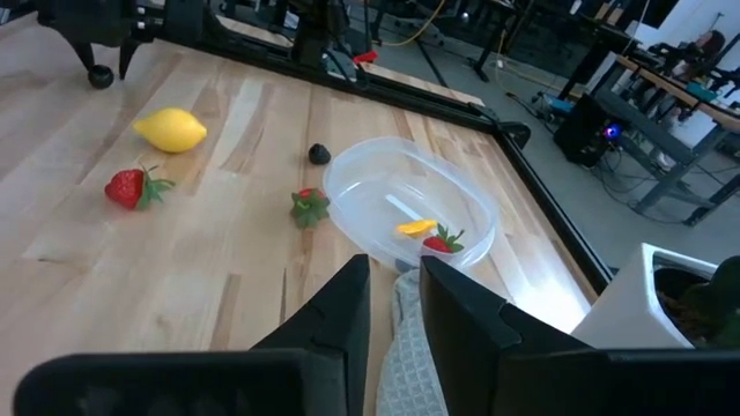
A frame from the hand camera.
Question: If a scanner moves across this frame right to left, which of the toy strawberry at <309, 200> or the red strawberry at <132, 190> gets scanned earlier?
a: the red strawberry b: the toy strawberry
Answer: b: the toy strawberry

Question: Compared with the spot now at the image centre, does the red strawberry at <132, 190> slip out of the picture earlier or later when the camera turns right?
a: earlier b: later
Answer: a: earlier

